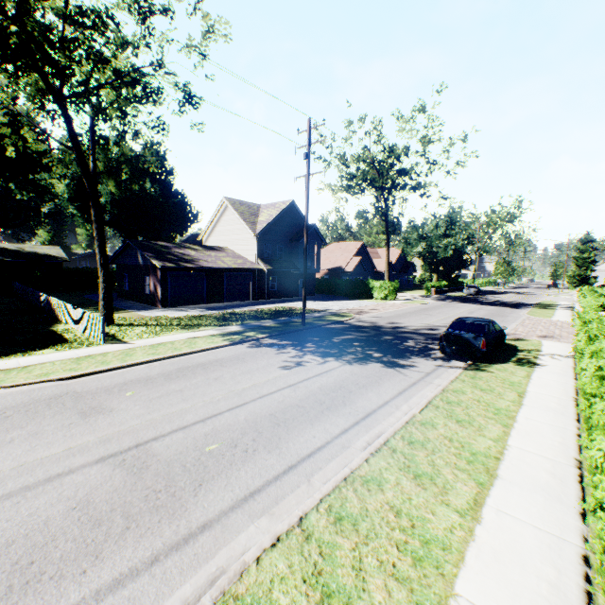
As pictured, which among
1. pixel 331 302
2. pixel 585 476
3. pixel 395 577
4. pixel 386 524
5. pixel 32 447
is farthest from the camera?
pixel 331 302

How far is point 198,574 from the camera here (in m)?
3.66

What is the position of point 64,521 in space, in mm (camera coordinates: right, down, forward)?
(-3405, 3134, 4332)

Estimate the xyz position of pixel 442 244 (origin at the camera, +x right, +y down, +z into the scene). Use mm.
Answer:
(23029, -9537, 49625)

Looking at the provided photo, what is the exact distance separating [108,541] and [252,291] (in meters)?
28.5

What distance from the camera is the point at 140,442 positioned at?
20.6ft

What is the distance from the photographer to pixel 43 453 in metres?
5.83

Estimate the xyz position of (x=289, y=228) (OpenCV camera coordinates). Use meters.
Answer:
(-1.49, -8.67, 35.34)

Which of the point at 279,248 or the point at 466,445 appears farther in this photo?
the point at 279,248

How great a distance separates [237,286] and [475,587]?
94.8ft

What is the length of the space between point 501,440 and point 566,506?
1796mm

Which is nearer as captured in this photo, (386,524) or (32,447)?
(386,524)

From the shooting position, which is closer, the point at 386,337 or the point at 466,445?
the point at 466,445

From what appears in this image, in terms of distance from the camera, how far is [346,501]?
472 centimetres

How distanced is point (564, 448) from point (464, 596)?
4.72 m

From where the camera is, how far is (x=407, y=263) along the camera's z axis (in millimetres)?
59906

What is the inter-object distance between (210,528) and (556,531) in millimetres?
4905

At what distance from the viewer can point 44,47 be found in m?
13.5

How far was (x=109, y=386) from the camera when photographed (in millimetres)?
9109

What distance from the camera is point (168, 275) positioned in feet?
82.7

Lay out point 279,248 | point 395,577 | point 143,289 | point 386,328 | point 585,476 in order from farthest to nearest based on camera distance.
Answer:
1. point 279,248
2. point 143,289
3. point 386,328
4. point 585,476
5. point 395,577

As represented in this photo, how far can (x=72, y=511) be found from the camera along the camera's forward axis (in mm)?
4500

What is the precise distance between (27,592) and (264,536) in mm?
2669
